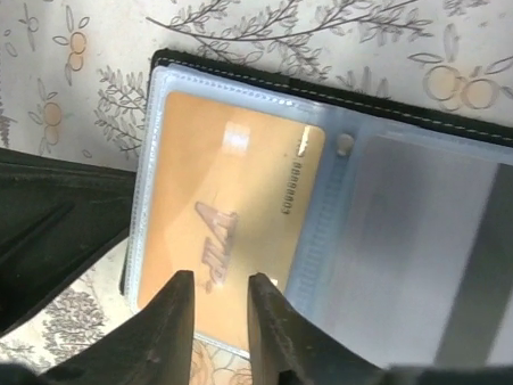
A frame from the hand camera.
if the hand moves 80 mm straight ahead, does it still fall short of the card at pixel (237, 166)
A: No
B: Yes
-> A
Sideways, where's the card at pixel (237, 166) compared to the fingertips in mm?
-> 5 mm right
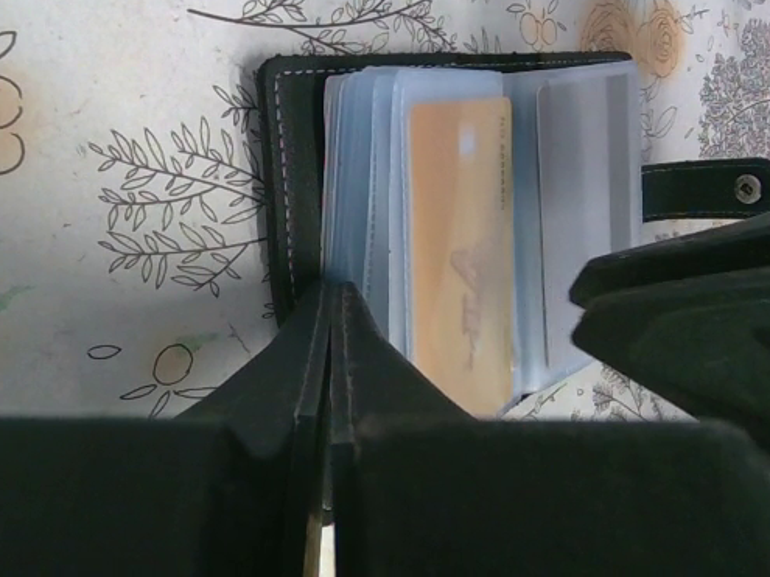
if the hand moves 20 mm straight ahead, does it still fall short of the orange-yellow card
A: Yes
B: No
-> A
Sideways, where's the orange-yellow card compared to the fingertips?
A: 30 mm right
B: 30 mm left
-> A
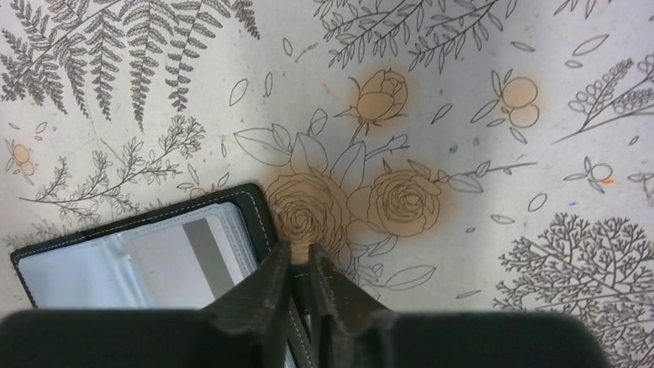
if the hand moves 32 mm straight ahead, does it still fall short of the black card holder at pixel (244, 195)
A: Yes
B: No
-> B
Sideways, where's the black card holder compared to the fingertips?
A: 23 mm right
B: 23 mm left
-> B
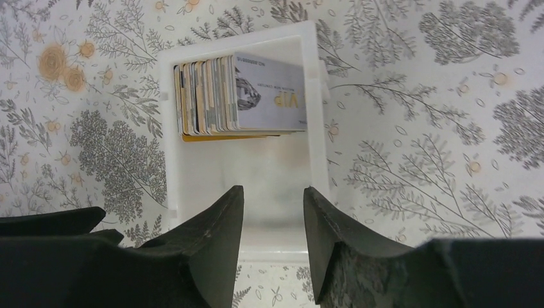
if the hand moves 60 mm straight ahead, does it still fall short of the white plastic tray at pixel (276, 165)
A: Yes
B: No
-> A
Sideways, where's the white plastic tray compared to the fingertips in mm?
-> 3 mm right
